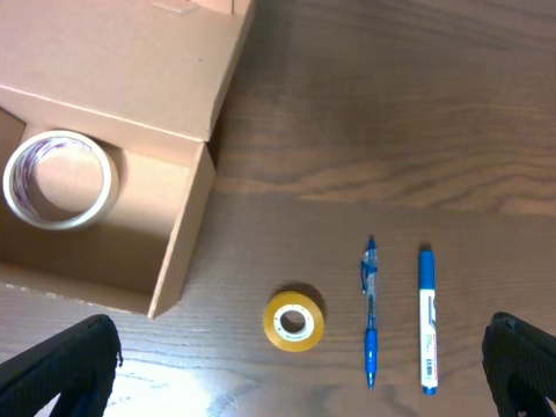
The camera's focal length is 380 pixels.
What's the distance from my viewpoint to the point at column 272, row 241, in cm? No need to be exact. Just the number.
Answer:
38
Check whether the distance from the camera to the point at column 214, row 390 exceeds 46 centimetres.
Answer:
No
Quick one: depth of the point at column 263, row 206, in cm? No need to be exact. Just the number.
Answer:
38
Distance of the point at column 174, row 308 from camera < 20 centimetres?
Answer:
No
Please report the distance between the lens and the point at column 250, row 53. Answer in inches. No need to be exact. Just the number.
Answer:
16
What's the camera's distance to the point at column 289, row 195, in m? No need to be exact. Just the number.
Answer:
0.38
